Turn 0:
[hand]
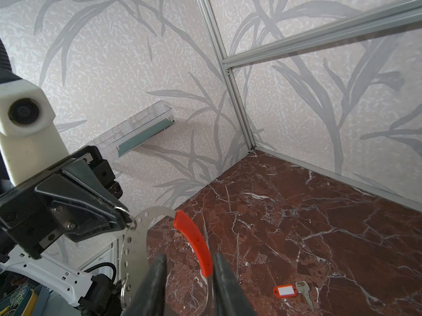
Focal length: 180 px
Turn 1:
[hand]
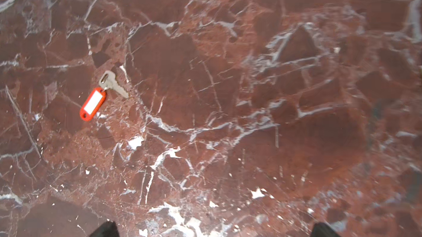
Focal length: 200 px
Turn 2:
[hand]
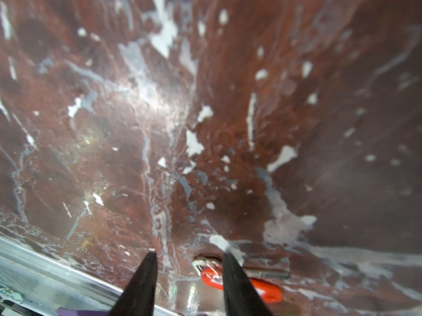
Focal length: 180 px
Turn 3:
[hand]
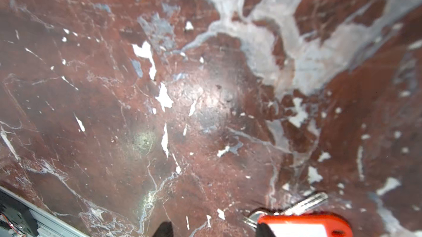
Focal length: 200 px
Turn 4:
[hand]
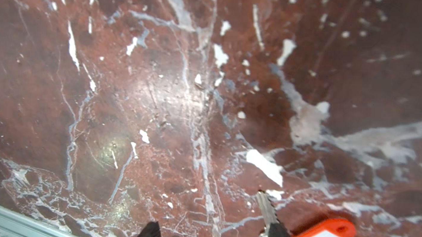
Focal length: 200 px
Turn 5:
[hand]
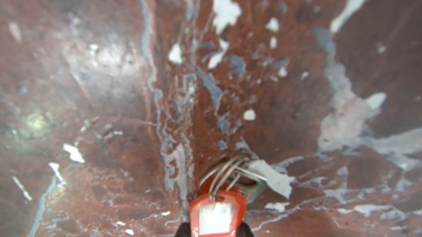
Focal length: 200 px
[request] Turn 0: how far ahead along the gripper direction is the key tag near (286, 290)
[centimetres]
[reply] About 16.4 centimeters.
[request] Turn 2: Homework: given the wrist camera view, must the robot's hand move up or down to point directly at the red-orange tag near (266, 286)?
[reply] Head down to aim at the red-orange tag near (266, 286).
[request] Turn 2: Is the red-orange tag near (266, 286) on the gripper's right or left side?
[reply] The red-orange tag near (266, 286)? right.
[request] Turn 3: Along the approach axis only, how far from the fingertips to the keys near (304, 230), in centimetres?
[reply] Around 1.1 centimeters forward.
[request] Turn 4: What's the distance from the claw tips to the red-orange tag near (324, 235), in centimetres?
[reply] That's about 7.2 centimeters.
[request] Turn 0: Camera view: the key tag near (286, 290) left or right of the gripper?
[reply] Pretty sure it's right.
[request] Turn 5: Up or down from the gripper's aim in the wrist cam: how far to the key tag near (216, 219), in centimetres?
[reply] 1.1 centimeters up.
